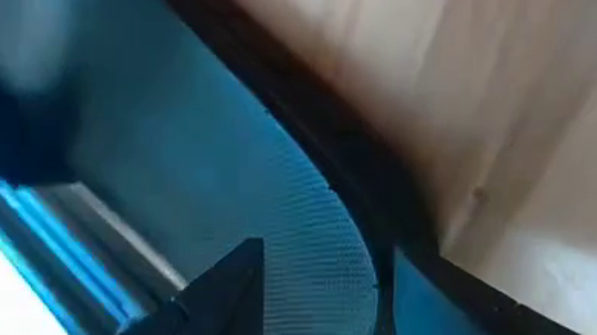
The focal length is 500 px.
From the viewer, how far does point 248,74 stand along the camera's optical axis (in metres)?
0.13

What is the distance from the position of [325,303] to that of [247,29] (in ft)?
0.27

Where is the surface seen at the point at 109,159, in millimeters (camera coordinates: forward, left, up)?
(188, 72, 3)

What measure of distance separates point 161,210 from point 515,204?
0.382 feet

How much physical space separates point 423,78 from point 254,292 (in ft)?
0.21

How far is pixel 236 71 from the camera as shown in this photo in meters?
0.13

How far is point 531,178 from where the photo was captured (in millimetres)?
110

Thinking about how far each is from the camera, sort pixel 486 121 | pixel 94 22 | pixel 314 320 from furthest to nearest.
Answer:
pixel 94 22
pixel 314 320
pixel 486 121

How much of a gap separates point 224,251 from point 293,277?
0.099 feet

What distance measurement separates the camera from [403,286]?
92 millimetres

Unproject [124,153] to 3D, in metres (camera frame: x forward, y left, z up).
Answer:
(0.180, 0.063, 0.005)

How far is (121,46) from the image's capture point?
162mm

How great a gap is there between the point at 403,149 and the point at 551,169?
35mm

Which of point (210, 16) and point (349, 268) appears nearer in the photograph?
point (349, 268)

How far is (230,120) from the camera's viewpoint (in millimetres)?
138

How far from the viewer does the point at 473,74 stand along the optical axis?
111 mm

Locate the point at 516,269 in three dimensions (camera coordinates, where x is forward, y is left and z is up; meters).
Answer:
(0.117, -0.052, -0.024)

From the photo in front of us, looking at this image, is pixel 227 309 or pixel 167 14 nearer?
pixel 227 309

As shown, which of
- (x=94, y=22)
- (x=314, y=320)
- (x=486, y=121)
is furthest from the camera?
(x=94, y=22)

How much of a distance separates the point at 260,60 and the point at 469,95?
0.06 metres

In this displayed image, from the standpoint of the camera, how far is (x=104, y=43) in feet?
0.55

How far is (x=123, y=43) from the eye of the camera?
16.1 centimetres
